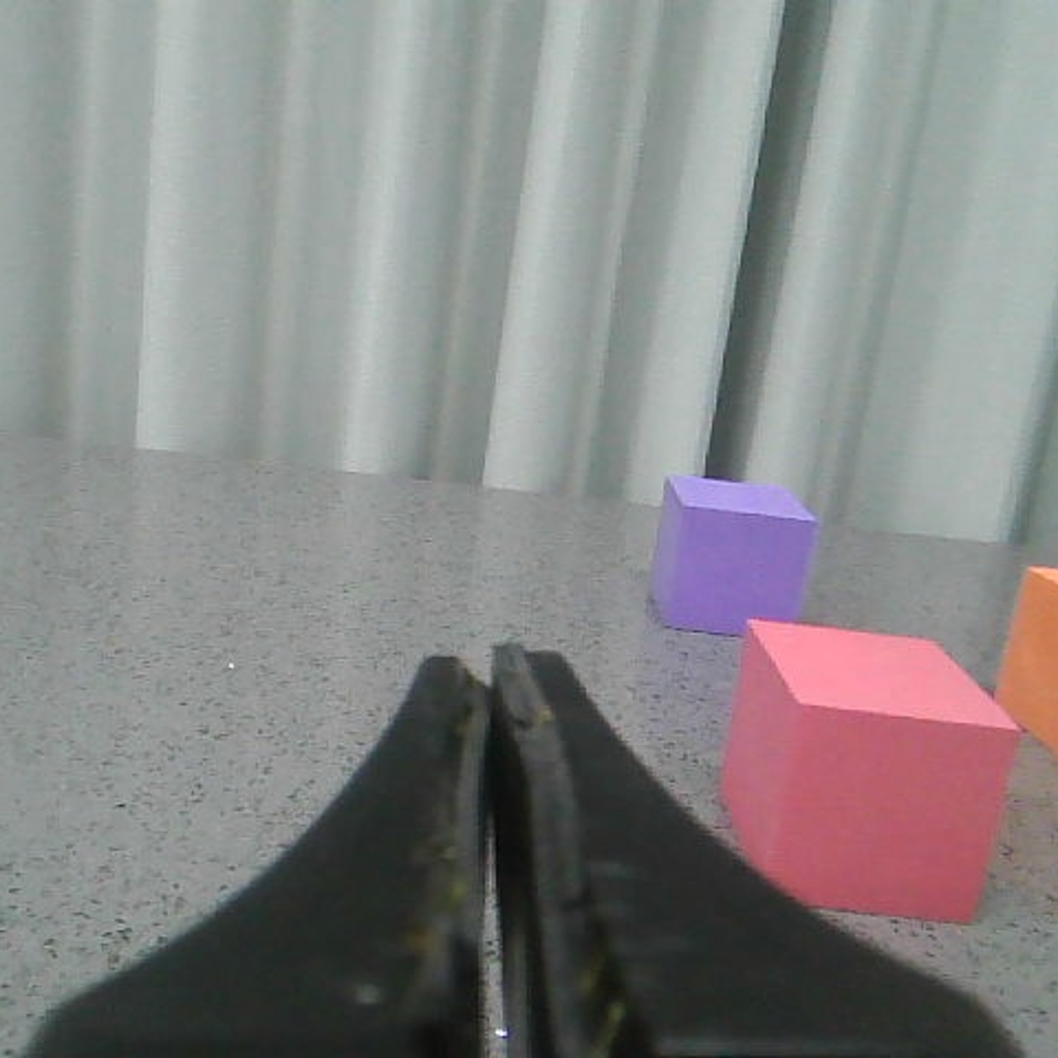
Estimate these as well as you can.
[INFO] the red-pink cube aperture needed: 8.4 cm.
